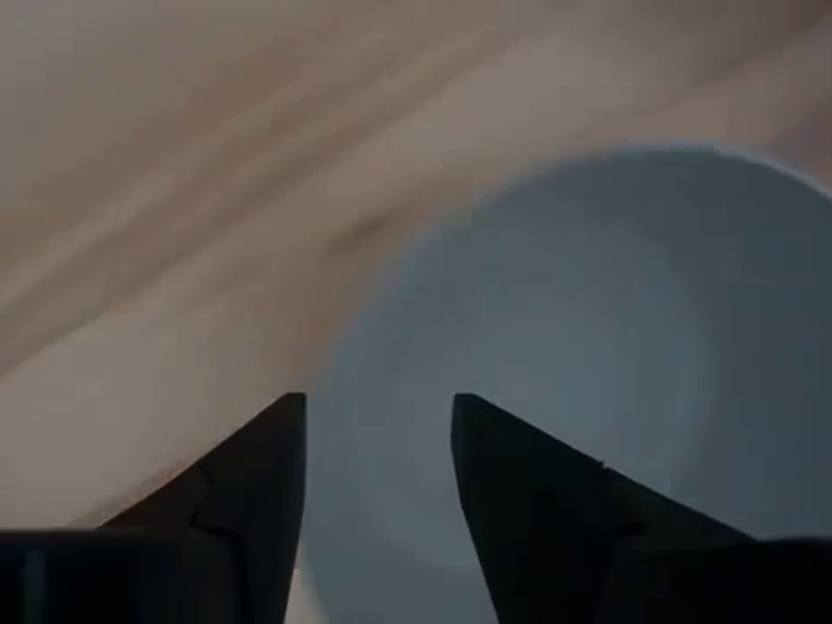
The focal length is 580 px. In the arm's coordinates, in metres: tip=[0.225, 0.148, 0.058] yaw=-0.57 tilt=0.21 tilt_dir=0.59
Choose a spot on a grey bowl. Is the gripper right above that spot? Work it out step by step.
Grey bowl: at (655, 301)
Spot straight below the gripper: (344, 347)
Gap right in the picture ≈ 0.101 m
Gap up in the picture ≈ 0.015 m
Picture right, in the arm's axes = (cos(yaw), sin(yaw)) = (cos(-0.57), sin(-0.57)) = (0.842, -0.540)
Picture up, in the arm's axes = (-sin(yaw), cos(yaw)) = (0.540, 0.842)
Move = gap right × picture right + gap up × picture up = 0.101 × (0.842, -0.540) + 0.015 × (0.540, 0.842) = (0.093, -0.042) m
Target = tip + move = (0.225, 0.148) + (0.093, -0.042) = (0.318, 0.106) m
Length of the move = √(0.093² + (-0.042)²) = 0.102 m
Lined up (within 0.02 m)? 0.102 ≥ 0.02, so no
